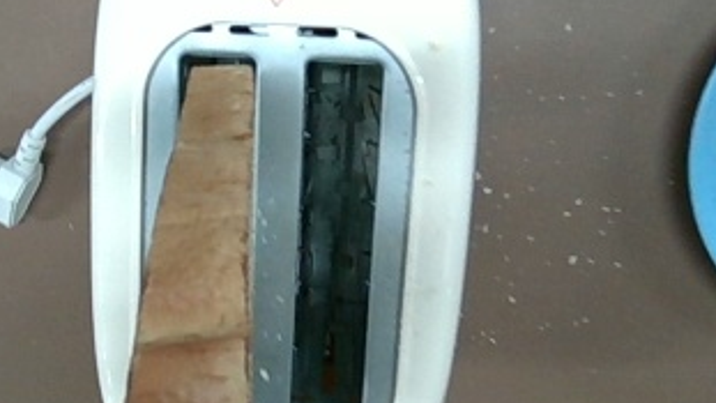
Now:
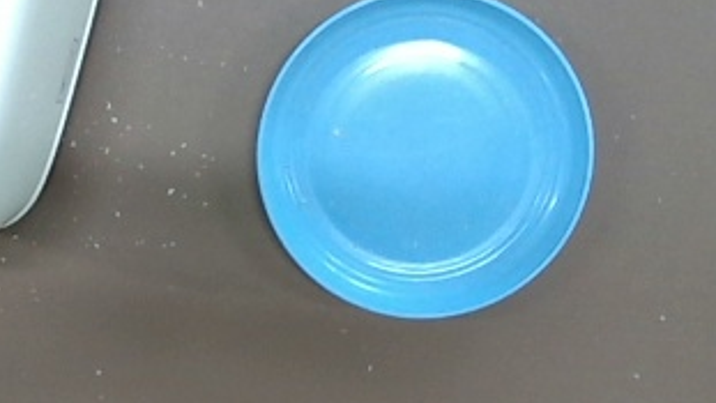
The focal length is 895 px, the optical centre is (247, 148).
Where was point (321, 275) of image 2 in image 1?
out of view
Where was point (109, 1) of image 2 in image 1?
hidden
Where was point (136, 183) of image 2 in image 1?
[528, 258]
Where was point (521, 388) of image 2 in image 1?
out of view
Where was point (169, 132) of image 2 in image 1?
[557, 190]
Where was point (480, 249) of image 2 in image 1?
out of view
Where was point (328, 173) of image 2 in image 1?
out of view
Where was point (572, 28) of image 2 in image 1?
out of view
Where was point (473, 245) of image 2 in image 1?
out of view
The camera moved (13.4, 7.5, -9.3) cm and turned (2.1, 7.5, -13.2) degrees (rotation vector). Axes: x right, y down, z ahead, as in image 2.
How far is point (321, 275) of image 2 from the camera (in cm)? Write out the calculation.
Same point in image 1: out of view, so can't triangulate
Depth: about 54.3 cm
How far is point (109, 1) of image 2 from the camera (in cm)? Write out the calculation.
Same point in image 1: hidden, so can't triangulate
Depth: about 54.3 cm
